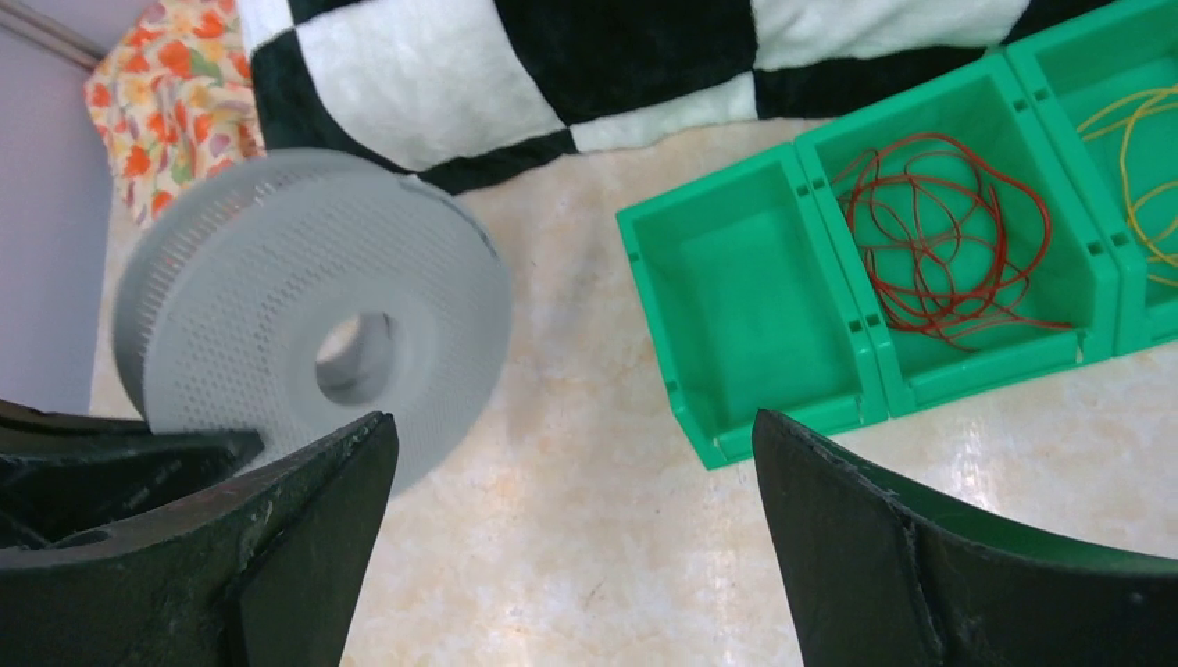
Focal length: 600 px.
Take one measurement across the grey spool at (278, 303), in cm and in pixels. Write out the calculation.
Real size ≈ 20.0 cm
Edge pixels: (137, 249), (491, 386)
Apparent size = √((491 - 137)² + (386 - 249)²) = 380 px
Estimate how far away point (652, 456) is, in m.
0.45
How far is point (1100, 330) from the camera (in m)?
0.32
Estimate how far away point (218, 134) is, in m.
0.61
